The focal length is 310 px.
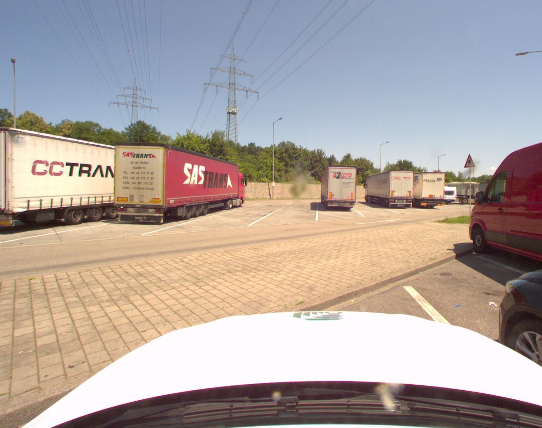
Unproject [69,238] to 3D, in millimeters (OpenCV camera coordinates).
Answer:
(-7298, 847, 12570)

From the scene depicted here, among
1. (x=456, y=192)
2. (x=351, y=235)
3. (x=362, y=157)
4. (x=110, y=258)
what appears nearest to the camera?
(x=110, y=258)

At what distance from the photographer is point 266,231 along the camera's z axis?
1321cm

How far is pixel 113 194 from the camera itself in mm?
18644

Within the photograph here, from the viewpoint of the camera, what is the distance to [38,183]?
14.0 meters

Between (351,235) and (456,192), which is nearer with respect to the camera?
(351,235)

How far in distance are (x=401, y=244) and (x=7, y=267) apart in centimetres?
929

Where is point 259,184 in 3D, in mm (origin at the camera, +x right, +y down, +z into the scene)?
(-1587, -4521, 48082)

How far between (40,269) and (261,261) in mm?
4499

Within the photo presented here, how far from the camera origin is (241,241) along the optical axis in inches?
402

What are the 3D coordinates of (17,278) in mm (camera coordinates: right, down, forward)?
(-4072, 1023, 5714)

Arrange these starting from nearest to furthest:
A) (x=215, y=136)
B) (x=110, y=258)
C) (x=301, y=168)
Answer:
(x=110, y=258) → (x=215, y=136) → (x=301, y=168)

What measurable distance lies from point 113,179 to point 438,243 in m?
14.7

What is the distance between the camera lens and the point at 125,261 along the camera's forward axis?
7.62 m

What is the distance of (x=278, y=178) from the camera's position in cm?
5255

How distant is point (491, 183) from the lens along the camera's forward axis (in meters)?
6.73

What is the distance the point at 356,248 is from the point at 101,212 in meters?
15.2

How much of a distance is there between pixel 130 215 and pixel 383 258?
534 inches

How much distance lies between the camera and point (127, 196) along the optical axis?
16.2 meters

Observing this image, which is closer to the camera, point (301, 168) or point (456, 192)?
point (456, 192)

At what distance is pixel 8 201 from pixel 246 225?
927 centimetres

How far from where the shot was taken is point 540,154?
5002 mm
